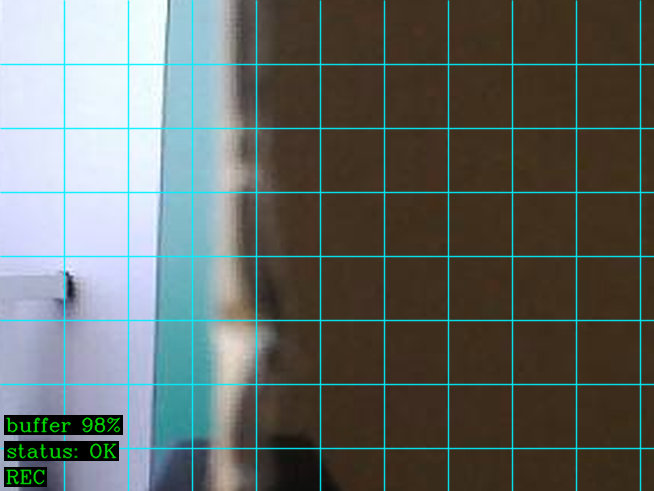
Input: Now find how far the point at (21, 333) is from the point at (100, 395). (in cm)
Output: 26
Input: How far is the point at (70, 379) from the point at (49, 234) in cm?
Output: 26
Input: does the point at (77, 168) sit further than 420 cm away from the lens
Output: No.
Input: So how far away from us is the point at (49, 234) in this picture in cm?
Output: 201
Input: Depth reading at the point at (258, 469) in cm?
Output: 11
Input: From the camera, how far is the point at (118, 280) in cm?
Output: 187
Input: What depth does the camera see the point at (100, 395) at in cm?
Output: 192
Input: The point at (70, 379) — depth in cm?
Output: 198
